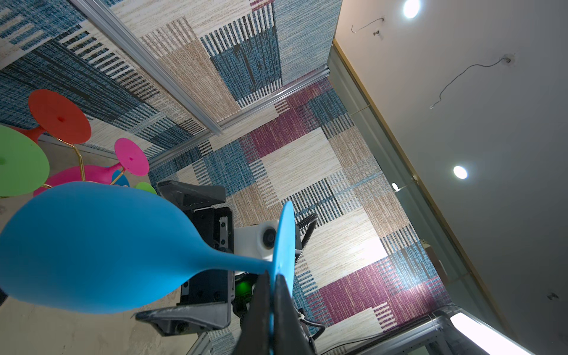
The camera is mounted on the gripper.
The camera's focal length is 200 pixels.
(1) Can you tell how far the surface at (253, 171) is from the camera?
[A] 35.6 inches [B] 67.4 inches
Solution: A
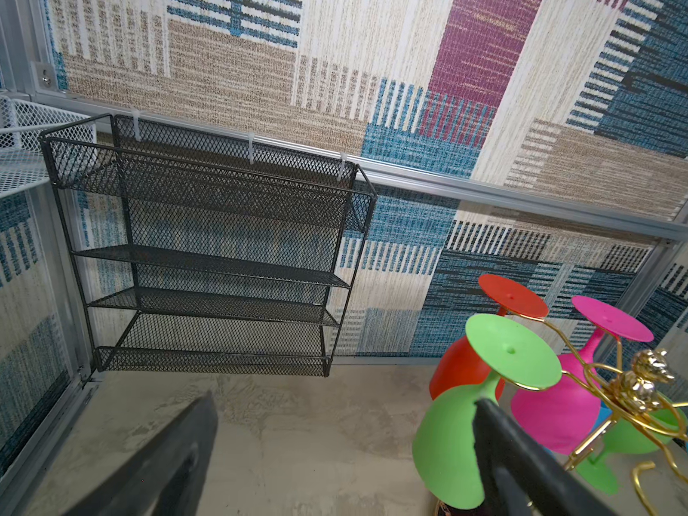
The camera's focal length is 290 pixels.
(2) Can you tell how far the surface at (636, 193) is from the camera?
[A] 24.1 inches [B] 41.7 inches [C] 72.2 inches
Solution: A
